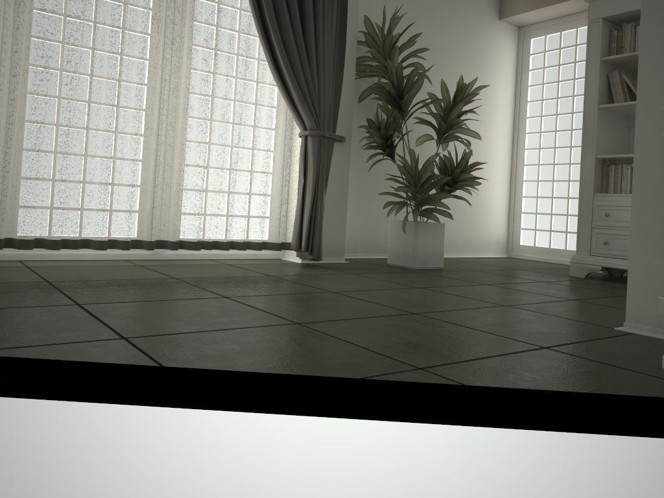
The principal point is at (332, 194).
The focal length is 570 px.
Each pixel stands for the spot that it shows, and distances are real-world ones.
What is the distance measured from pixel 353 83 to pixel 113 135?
194cm

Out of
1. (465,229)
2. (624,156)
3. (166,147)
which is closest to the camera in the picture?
(166,147)

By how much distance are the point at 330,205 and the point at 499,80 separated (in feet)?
9.04

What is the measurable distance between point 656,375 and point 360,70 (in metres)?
3.50

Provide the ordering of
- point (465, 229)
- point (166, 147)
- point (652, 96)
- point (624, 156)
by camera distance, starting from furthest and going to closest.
1. point (465, 229)
2. point (624, 156)
3. point (166, 147)
4. point (652, 96)

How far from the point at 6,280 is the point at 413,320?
1862 mm

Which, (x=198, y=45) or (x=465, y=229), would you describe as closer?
(x=198, y=45)

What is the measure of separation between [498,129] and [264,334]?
4.79 m

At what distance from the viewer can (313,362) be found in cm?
157

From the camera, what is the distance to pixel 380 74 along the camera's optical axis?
4443 millimetres

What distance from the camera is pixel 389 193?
4.35m

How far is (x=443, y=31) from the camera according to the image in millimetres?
5542

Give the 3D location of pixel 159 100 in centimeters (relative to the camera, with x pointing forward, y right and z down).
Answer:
(352, -106, -58)

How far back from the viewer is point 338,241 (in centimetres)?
446

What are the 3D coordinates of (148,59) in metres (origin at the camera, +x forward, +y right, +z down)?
(3.53, -1.13, -0.84)

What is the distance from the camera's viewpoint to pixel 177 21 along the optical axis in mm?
3632

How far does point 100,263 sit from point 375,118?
234 centimetres

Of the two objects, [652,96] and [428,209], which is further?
[428,209]

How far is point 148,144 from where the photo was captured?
11.7ft

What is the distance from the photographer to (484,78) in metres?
5.91

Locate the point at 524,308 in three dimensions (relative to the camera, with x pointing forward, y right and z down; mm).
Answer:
(2734, 921, 542)

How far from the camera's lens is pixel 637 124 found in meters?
2.34
